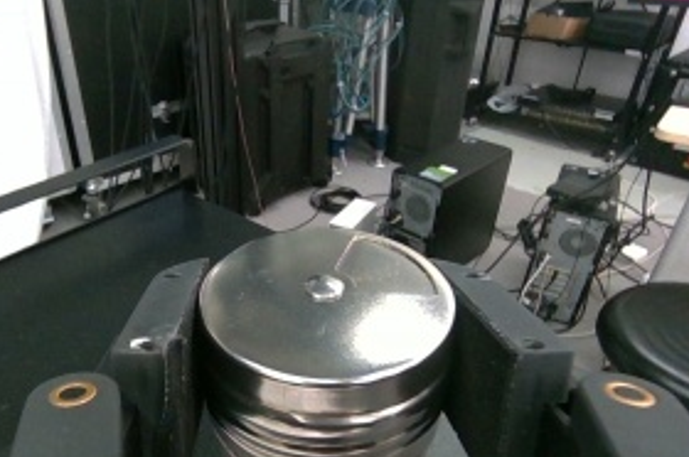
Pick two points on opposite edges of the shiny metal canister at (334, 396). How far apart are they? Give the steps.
Physical size ~ 3.5 cm
Edge pixels: (205, 396), (441, 396)
Size in the image = 441 - 205 = 236 px
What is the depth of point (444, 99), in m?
2.191
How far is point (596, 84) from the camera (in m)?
2.606
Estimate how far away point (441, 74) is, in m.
2.112
